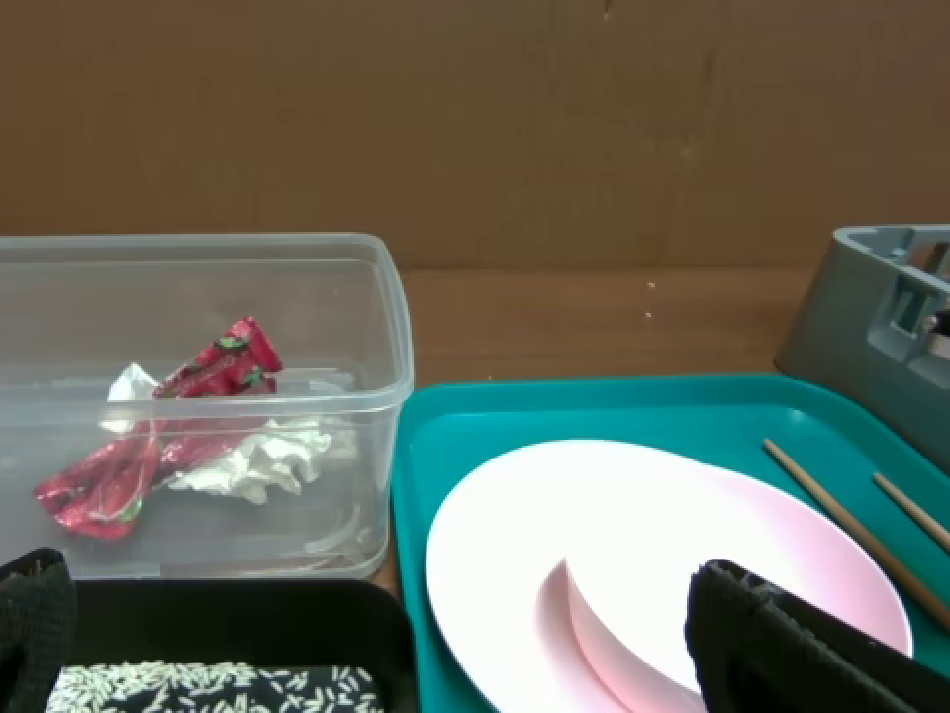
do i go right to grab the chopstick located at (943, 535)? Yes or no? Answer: yes
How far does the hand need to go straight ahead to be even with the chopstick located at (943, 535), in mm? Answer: 180
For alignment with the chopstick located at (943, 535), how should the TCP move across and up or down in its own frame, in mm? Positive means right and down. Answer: 283, 150
